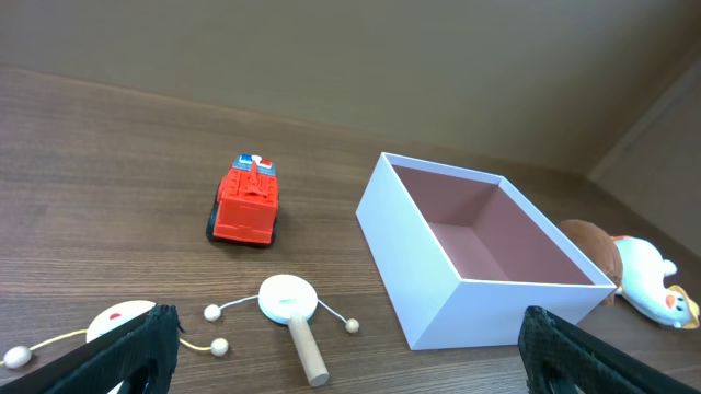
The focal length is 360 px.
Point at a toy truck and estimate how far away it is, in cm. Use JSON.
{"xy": [242, 223], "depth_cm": 30.7}
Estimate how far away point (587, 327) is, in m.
0.423
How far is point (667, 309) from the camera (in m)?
0.465
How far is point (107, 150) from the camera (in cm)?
39.2
